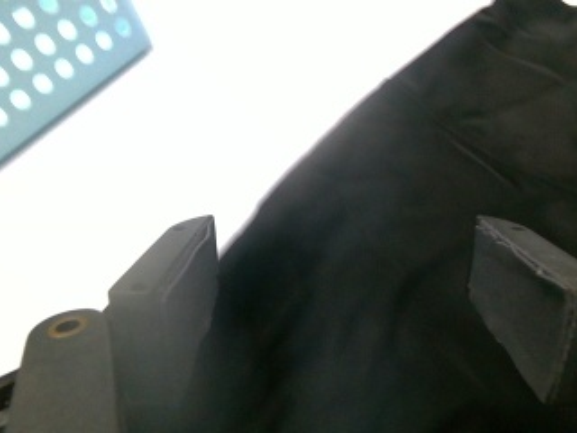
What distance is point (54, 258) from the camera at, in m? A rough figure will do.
0.19 m.
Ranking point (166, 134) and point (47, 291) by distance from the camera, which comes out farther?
Point (166, 134).
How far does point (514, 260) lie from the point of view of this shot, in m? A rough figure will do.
0.08 m.
